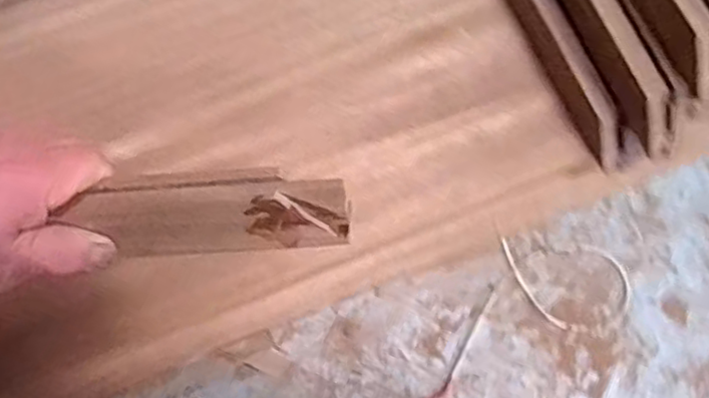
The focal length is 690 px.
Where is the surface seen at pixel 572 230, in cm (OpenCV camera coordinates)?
(42.5, 5.9, 134.9)

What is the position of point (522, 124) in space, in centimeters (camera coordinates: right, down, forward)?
(12.5, -5.5, 50.7)

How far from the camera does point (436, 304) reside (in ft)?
4.325

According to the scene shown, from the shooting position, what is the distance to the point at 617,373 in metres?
1.306

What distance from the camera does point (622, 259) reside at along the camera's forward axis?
1.351 meters

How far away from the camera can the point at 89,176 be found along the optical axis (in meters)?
0.367

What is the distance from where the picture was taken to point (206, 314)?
49.2 centimetres

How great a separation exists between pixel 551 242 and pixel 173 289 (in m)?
1.003

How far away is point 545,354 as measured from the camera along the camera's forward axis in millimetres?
1307

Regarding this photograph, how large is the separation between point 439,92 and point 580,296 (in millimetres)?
931

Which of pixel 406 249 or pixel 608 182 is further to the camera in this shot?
pixel 608 182

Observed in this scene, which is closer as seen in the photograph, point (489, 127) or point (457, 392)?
point (489, 127)

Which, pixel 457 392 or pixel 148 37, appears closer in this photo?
pixel 148 37

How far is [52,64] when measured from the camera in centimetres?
50.8

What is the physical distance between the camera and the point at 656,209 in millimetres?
1376

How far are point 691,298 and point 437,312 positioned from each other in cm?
50.3

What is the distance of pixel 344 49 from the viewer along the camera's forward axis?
1.707 ft

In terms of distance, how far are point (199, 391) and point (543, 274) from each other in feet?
2.188

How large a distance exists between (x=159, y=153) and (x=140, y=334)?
12.7 cm

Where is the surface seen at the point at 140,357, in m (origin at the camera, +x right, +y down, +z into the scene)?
(-0.150, 0.110, 0.500)

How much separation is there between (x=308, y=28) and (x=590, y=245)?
0.985 metres
